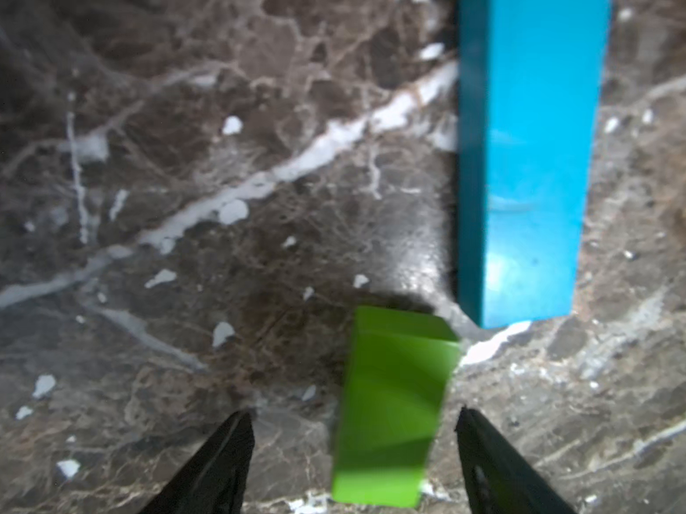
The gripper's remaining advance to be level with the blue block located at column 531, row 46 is 0.016 m.
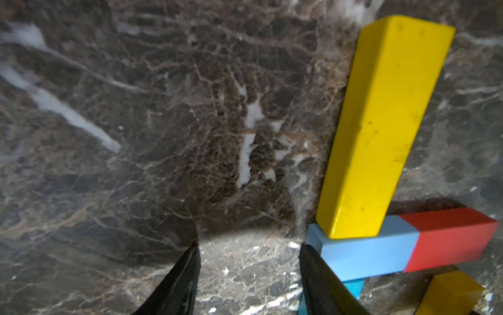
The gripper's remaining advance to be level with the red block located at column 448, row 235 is 0.008 m.
